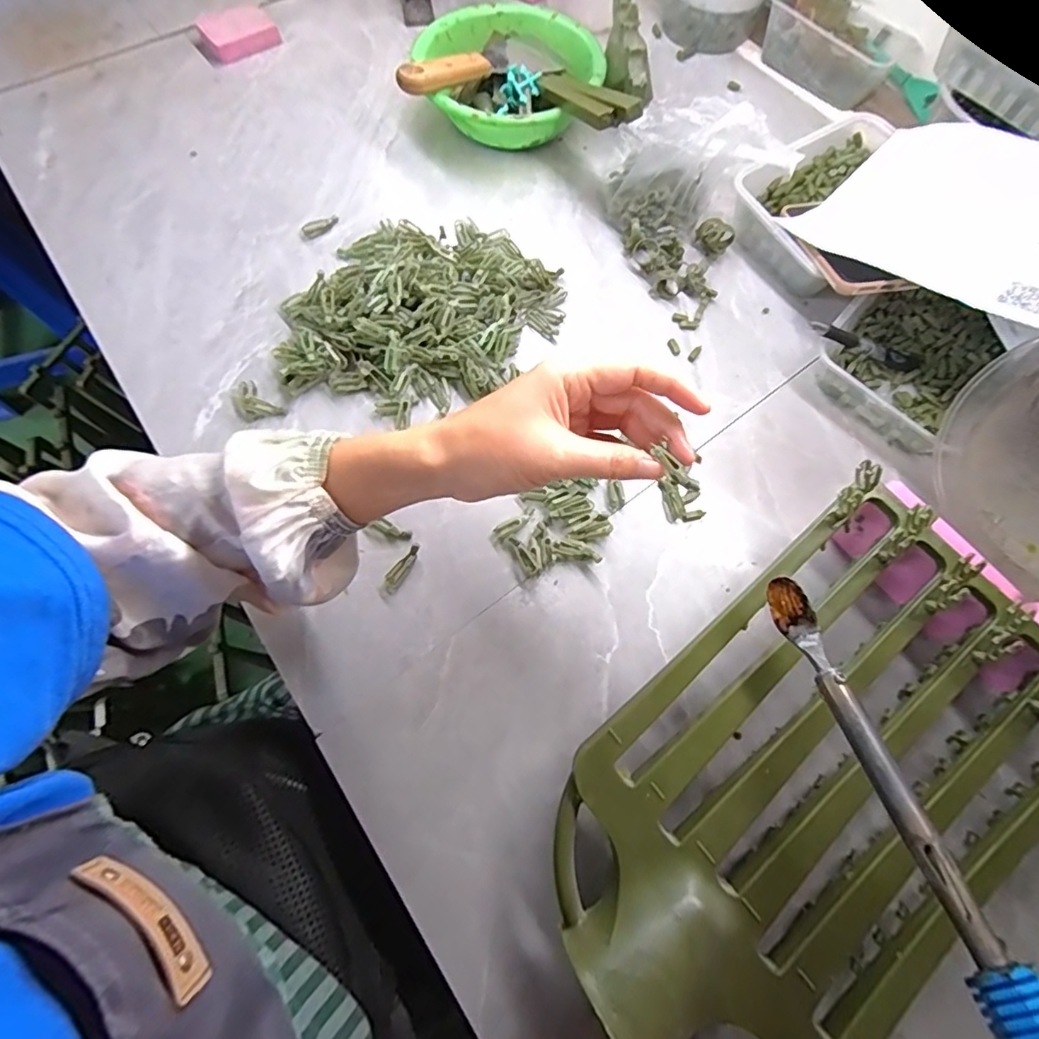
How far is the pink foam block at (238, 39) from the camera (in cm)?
66.7
